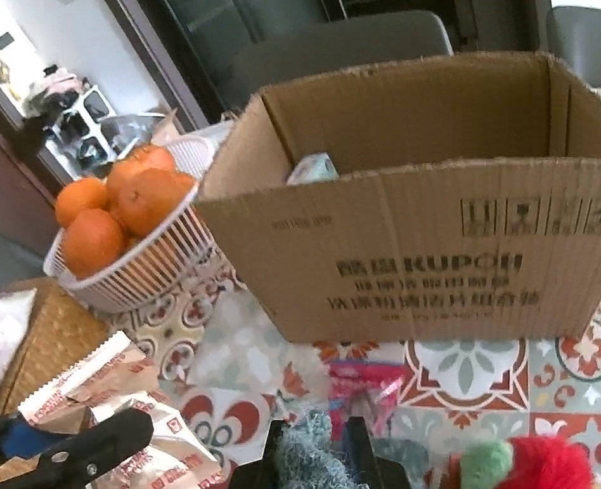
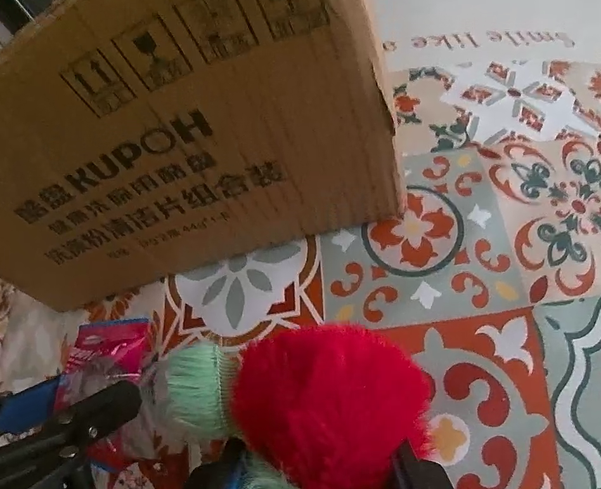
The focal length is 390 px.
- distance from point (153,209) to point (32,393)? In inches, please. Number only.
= 4.1
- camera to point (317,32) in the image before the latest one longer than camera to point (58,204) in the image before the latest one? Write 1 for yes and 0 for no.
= 1
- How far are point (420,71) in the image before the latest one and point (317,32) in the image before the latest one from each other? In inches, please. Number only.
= 15.3
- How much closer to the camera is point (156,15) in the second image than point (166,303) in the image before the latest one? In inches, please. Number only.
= 12.1
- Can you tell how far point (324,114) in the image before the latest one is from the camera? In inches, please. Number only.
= 12.0
